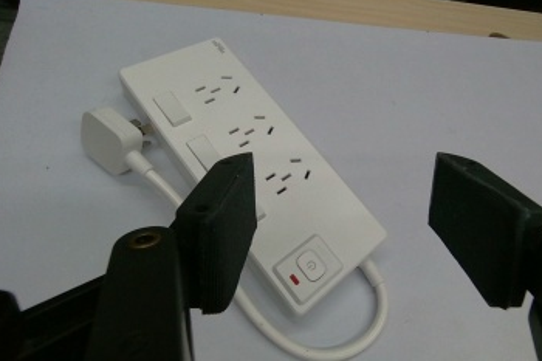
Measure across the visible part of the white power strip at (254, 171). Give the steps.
Real span ≈ 20.8 cm
Edges: (157, 57), (343, 276)
Span in the image = √((343 − 157)² + (276 − 57)²) = 287 px
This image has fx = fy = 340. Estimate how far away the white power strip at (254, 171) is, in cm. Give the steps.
Depth = focal length × real span ÷ span in the image = 340 × 20.8 ÷ 287 = 24.6 cm
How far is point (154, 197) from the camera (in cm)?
22.8
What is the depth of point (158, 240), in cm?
7.0
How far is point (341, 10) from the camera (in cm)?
38.8
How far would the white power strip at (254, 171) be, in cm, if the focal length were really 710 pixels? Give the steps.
Depth = focal length × real span ÷ span in the image = 710 × 20.8 ÷ 287 = 51.5 cm
